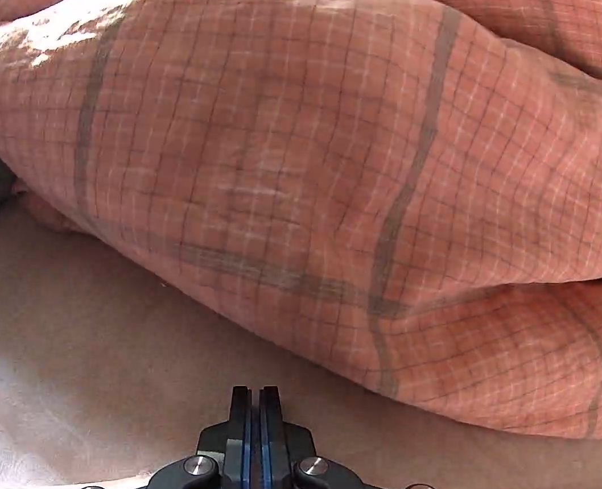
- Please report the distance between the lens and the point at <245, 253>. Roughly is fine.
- 10 cm
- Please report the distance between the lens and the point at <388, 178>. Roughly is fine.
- 9 cm
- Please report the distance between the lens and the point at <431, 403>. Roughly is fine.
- 10 cm
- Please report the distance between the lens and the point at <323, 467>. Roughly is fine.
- 7 cm
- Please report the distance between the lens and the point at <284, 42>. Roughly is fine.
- 9 cm
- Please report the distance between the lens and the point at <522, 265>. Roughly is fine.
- 10 cm
